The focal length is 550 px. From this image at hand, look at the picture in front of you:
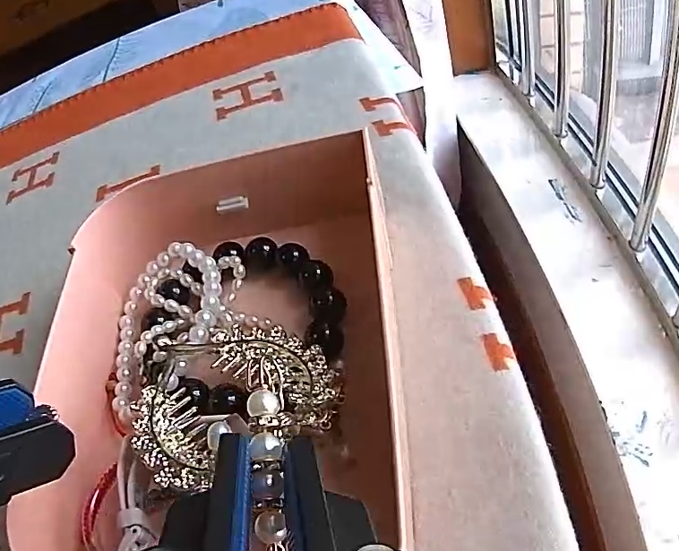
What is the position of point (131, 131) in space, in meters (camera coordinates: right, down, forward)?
(-0.147, -0.107, 0.367)

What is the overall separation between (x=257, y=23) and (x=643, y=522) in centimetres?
58.7

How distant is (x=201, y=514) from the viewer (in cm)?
8.9

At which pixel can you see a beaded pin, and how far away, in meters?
(268, 493), 0.113 meters

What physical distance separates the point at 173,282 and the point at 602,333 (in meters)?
0.516

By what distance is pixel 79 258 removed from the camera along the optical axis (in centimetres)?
21.7

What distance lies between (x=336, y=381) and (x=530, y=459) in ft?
0.240

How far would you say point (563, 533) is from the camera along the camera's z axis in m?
0.155

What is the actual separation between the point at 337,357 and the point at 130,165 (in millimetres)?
218

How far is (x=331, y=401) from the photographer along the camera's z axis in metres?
0.176

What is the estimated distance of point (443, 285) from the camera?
22.5 centimetres

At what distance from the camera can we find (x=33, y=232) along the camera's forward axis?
0.321 m

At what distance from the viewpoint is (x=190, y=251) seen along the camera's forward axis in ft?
0.775

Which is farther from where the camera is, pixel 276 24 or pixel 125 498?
pixel 276 24

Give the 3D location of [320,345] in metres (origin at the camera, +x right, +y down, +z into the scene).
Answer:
(-0.007, 0.025, 0.197)

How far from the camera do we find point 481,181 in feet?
2.745

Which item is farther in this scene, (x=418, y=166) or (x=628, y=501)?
(x=628, y=501)

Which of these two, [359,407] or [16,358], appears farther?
[16,358]
